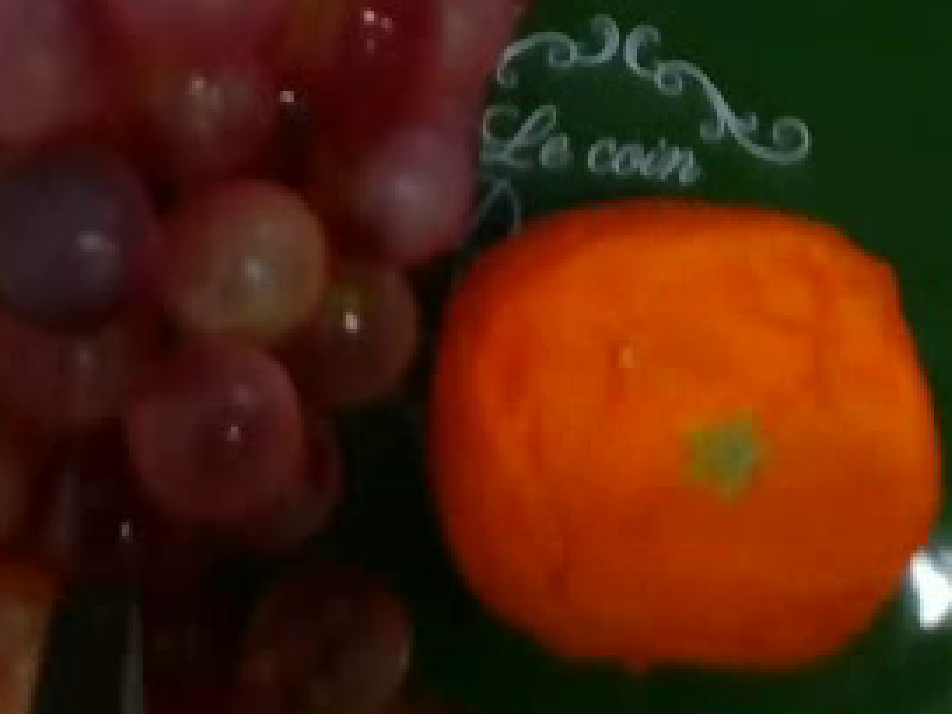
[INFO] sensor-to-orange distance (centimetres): 23
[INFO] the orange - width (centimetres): 5
